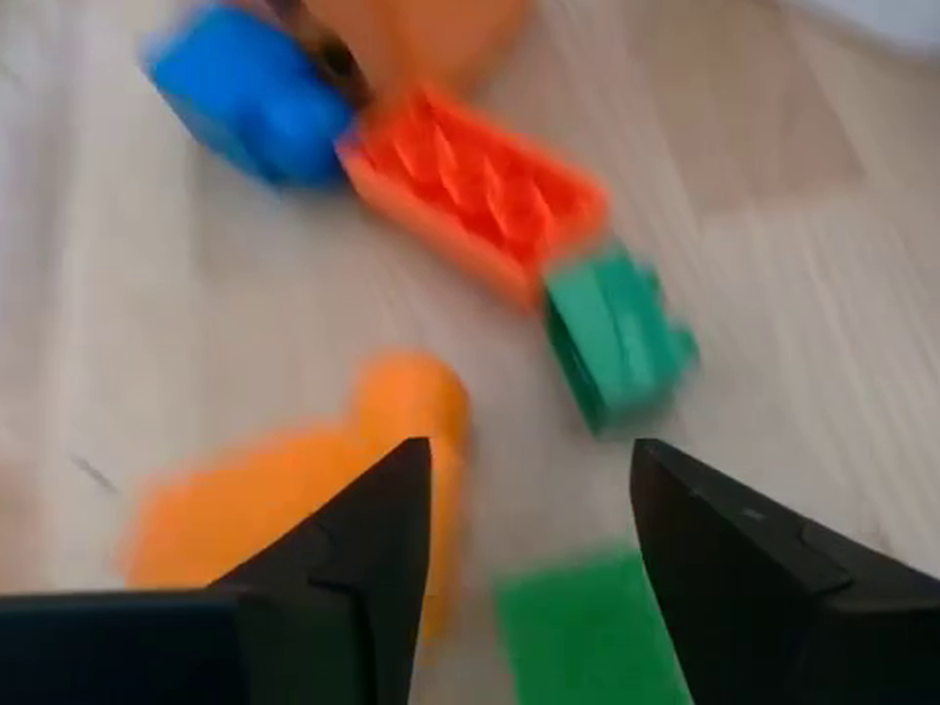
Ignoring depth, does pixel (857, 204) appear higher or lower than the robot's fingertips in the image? Higher.
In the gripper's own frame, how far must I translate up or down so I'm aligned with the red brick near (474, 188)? Up by 3.9 cm.
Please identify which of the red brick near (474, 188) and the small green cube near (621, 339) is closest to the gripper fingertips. The small green cube.
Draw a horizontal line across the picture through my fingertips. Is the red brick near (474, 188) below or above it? Above.
